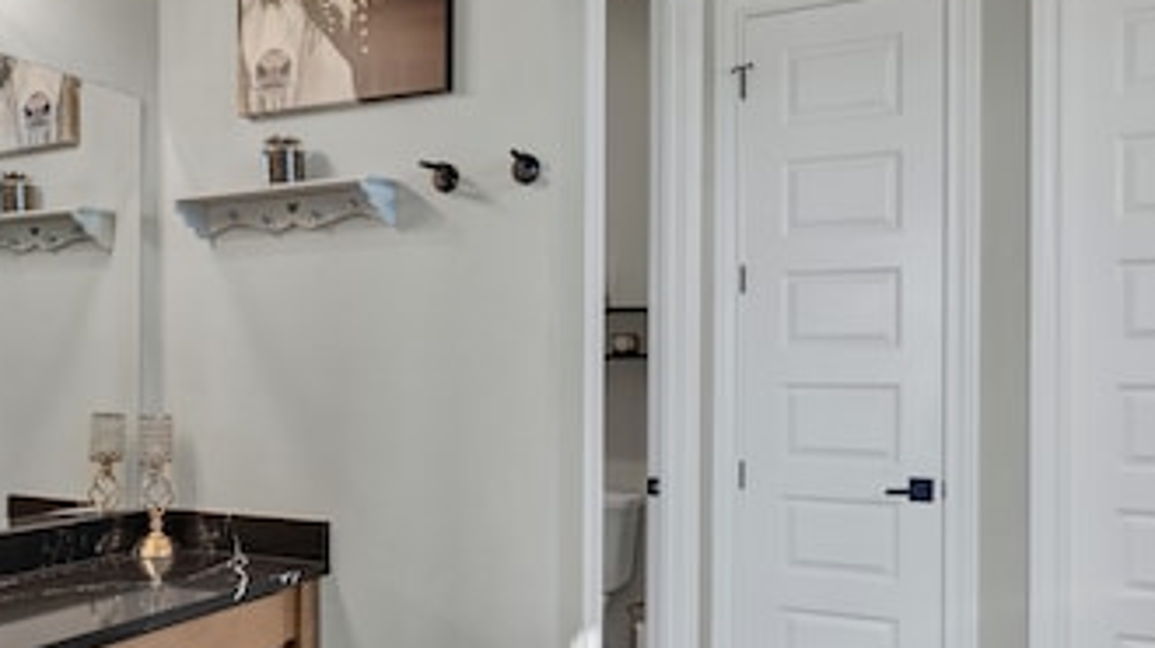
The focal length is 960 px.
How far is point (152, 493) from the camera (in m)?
2.286
